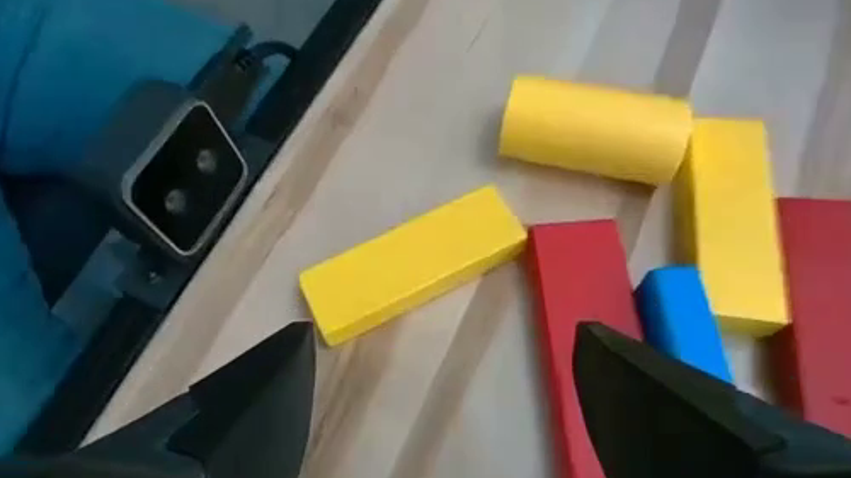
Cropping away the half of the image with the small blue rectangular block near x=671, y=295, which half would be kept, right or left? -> Left.
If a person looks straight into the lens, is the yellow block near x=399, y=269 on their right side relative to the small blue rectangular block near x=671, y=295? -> Yes.
